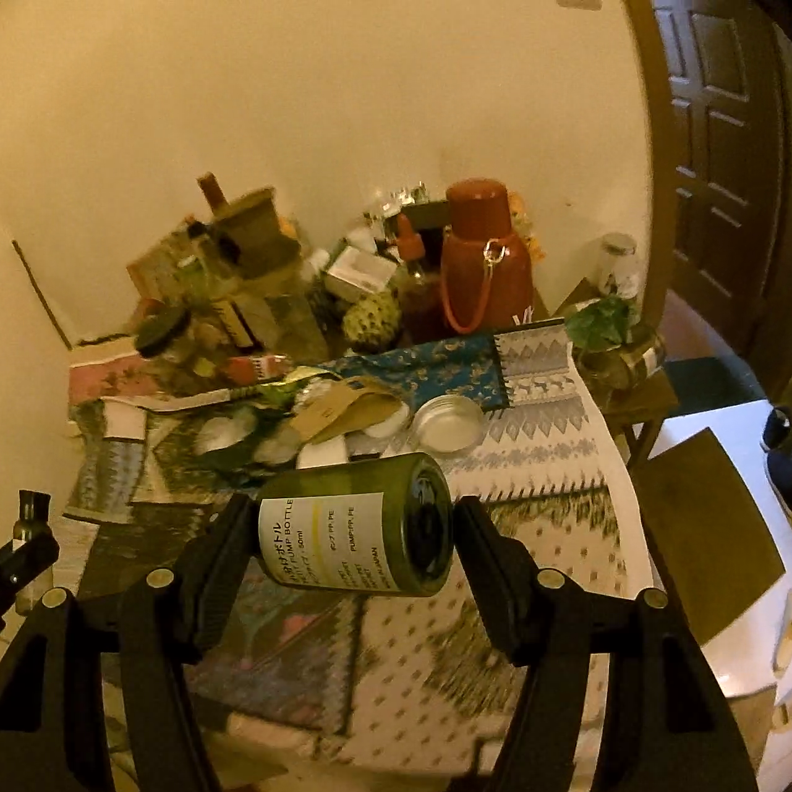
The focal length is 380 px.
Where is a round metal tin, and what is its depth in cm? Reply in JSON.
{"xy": [447, 422], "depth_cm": 38.6}
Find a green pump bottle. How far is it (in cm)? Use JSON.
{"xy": [361, 525], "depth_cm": 9.0}
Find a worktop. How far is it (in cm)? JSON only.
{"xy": [546, 556], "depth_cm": 26.2}
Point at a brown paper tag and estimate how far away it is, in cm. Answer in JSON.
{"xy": [344, 411], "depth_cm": 39.3}
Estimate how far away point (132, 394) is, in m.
0.54
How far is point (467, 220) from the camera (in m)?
0.34
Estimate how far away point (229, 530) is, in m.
0.10
